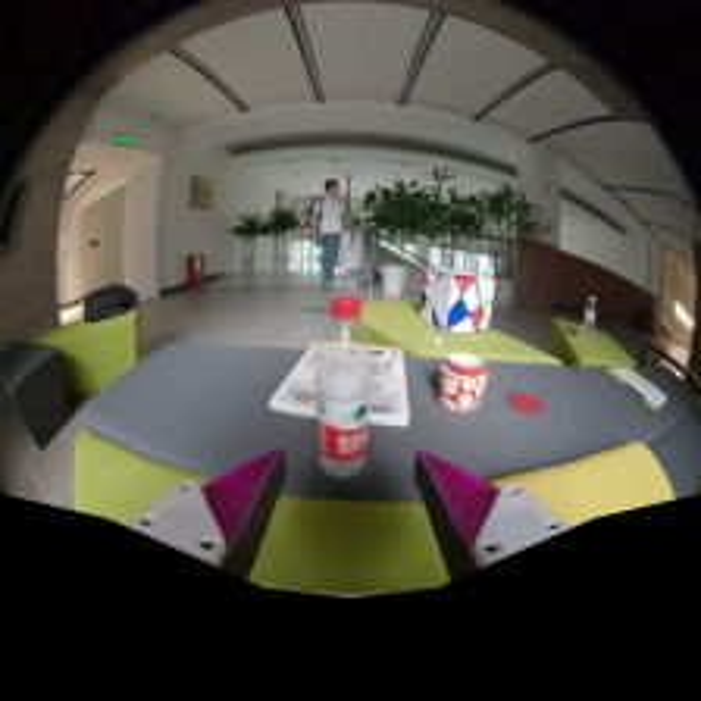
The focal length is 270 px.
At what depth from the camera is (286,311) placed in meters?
2.823

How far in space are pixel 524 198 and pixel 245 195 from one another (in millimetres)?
6184

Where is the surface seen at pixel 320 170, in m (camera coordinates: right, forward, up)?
(-0.813, 6.178, 4.800)

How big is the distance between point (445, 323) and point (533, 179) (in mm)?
4450

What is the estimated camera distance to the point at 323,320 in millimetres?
2511

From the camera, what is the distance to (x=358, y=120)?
341.0cm

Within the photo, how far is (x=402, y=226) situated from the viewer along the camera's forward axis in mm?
3272

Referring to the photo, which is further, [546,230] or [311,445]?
[546,230]

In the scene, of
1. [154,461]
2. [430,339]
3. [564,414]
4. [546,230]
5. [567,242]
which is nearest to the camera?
[154,461]

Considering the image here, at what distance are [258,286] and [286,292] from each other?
0.839 metres

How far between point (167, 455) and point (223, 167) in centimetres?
638.0

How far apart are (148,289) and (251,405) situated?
14.764ft

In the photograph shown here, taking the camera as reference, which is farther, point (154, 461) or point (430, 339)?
point (430, 339)

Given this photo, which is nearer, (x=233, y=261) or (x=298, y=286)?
(x=298, y=286)

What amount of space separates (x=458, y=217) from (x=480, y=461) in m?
3.925

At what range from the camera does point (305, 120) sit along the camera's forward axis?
340.7cm

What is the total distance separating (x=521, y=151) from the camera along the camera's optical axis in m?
3.134

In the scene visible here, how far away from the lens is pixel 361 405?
0.983ft

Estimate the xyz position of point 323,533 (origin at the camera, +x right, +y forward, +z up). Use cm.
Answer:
(-3.0, 24.7, -20.0)

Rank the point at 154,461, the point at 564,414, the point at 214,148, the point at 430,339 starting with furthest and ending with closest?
1. the point at 214,148
2. the point at 430,339
3. the point at 564,414
4. the point at 154,461

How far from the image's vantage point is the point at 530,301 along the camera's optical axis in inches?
153.15

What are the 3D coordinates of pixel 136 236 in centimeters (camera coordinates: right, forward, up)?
(-353.1, 310.1, 185.9)

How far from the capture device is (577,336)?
3.558ft
